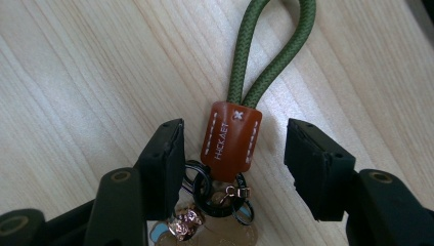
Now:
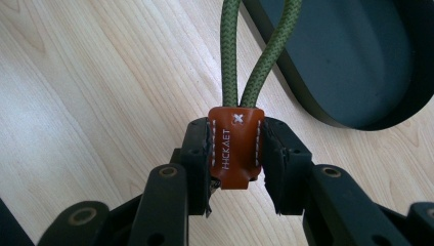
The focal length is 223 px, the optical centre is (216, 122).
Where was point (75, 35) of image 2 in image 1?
out of view
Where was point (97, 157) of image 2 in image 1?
[76, 150]
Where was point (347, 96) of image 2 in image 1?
out of view
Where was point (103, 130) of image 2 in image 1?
[84, 103]
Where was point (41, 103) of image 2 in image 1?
out of view
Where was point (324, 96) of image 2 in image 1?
out of view
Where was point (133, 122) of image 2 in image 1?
[134, 89]
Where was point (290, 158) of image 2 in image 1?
on the gripper
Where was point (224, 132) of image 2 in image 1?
moved
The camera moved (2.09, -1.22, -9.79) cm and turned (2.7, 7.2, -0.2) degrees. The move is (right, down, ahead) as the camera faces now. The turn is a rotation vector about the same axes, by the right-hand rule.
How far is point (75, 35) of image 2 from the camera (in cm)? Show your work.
Match in image 1: out of view, so can't triangulate
Depth by eye ~ 20.0 cm
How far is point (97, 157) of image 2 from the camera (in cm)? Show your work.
Match in image 1: (76, 150)
Lens distortion: small
With the camera's turn undone = (76, 150) rotated by (-2.7, -7.2, 0.2) degrees = (32, 163)
Parallax in x = 32 - 97 = -65 px
Pixels from centre = 32 - 216 = -184 px
Depth = (focal length * move right - pixels from centre * move ahead) / parallax = (223 * 2.09 - (-184) * (-9.79)) / (-65) = (466.07 - 1801.36) / (-65) = -1335.29 / (-65) = 20.5 cm
